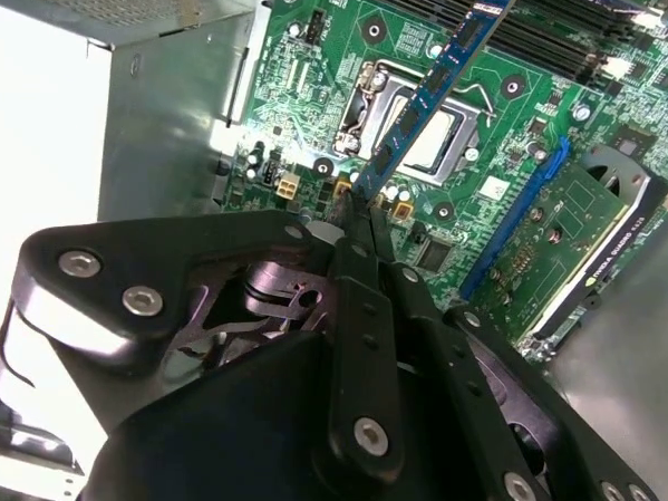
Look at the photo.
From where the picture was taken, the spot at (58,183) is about 11 cm away.
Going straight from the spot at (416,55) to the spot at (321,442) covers 20 cm.
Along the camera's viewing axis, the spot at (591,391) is 27 cm out.
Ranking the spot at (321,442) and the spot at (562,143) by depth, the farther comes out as the spot at (562,143).
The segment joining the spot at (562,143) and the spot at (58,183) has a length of 22 cm.
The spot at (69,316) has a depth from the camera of 7 cm.
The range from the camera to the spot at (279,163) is 25 cm.
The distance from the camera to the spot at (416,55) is 22 cm.
